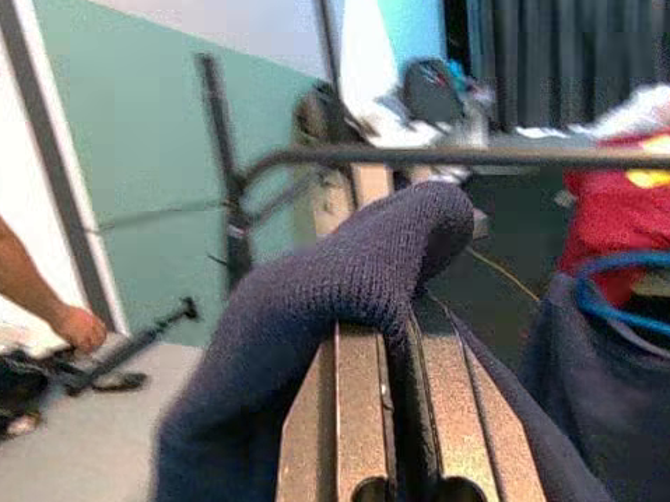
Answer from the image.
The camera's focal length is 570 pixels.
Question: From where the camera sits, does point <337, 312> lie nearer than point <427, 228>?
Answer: yes

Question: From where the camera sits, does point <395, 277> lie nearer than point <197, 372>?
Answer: yes

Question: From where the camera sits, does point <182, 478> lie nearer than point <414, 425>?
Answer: no

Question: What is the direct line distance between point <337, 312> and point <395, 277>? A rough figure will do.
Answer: About 0.01 meters apart.

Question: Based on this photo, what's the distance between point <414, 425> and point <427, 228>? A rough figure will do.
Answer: My estimate is 0.04 meters.

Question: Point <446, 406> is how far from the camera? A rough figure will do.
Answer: 0.07 meters.

